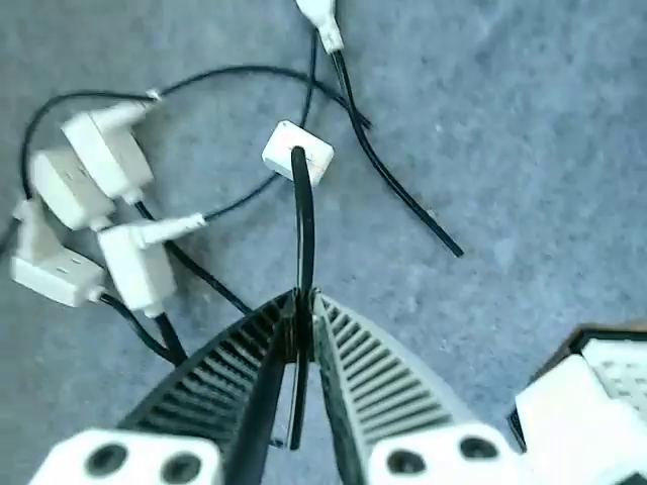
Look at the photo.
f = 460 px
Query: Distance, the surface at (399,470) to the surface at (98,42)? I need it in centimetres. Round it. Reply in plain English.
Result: The direct distance between the surface at (399,470) and the surface at (98,42) works out to 29 centimetres.
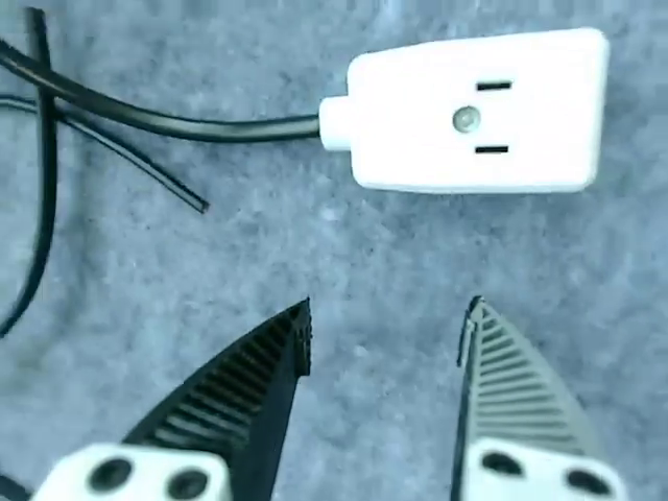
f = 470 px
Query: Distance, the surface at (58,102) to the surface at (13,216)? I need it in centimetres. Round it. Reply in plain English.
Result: The direct distance between the surface at (58,102) and the surface at (13,216) works out to 4 centimetres.
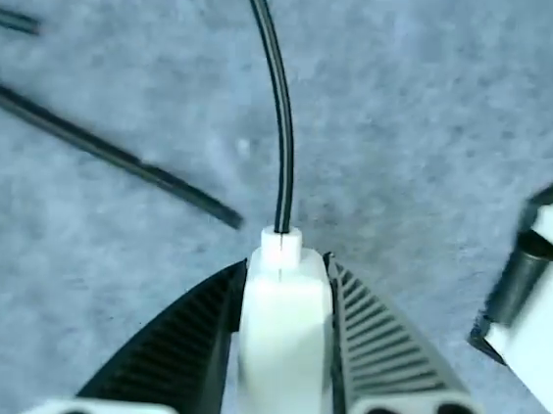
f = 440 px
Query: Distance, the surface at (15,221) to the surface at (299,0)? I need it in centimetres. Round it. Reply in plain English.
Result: The direct distance between the surface at (15,221) and the surface at (299,0) works out to 9 centimetres.
